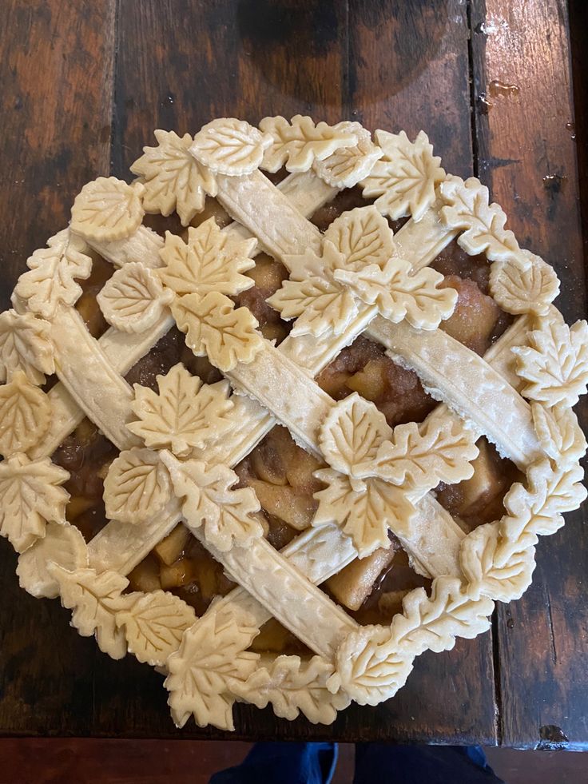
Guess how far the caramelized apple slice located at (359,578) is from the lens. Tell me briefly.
Roughly 16.9 inches.
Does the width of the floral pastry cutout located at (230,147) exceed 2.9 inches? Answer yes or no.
no
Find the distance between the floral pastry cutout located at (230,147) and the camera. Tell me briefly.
The camera is 18.0 inches from the floral pastry cutout located at (230,147).
